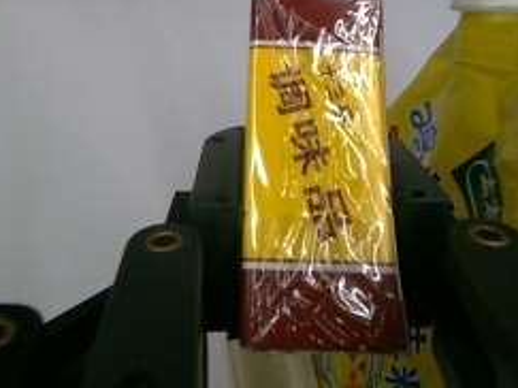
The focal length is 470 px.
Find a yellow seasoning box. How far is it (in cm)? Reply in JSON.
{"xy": [322, 165], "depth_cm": 8.1}
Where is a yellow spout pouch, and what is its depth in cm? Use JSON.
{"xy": [510, 133], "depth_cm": 11.1}
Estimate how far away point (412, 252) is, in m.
0.078
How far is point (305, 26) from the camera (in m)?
0.089
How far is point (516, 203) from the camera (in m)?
0.106
